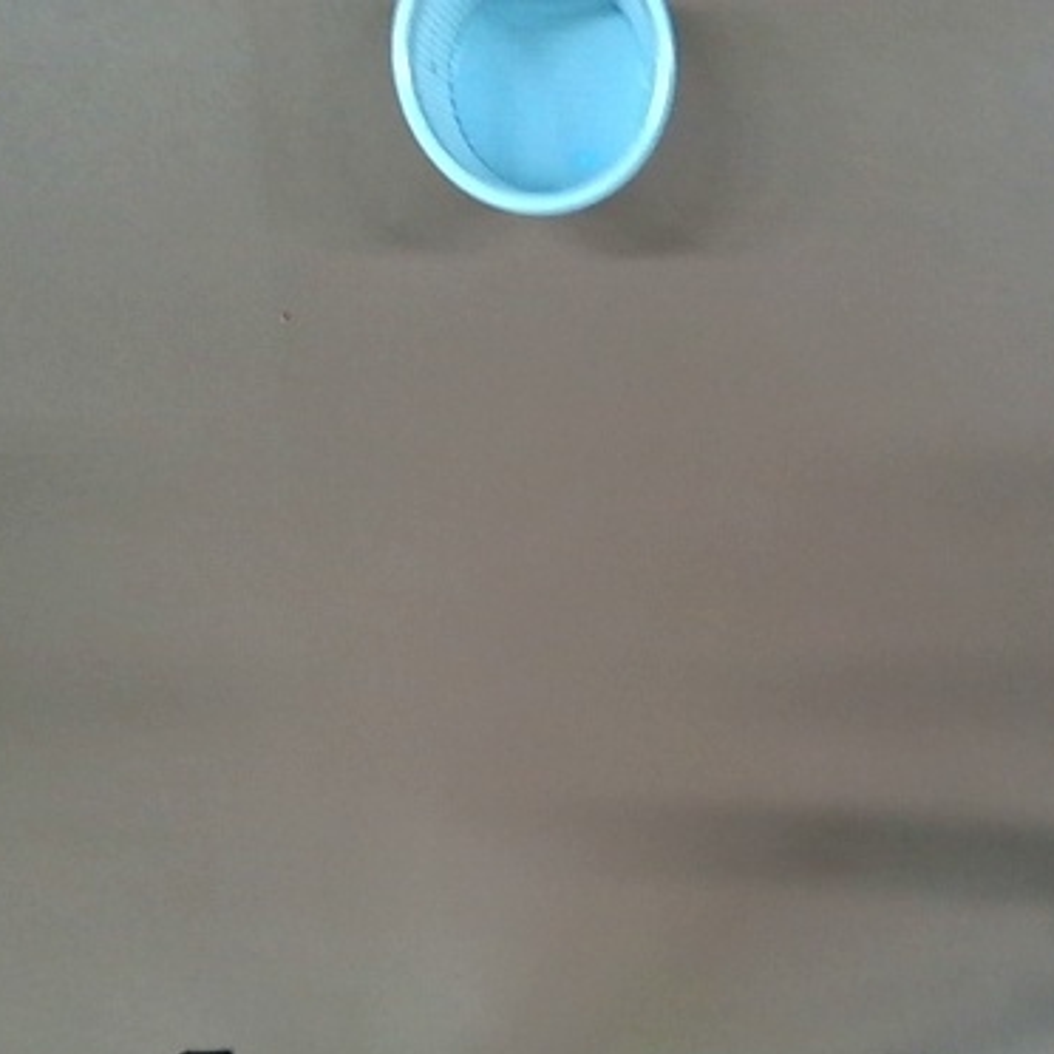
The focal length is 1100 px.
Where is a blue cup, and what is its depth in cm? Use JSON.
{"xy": [534, 94], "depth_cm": 43.4}
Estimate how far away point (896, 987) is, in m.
0.628
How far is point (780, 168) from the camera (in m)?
0.452
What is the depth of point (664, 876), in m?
0.593
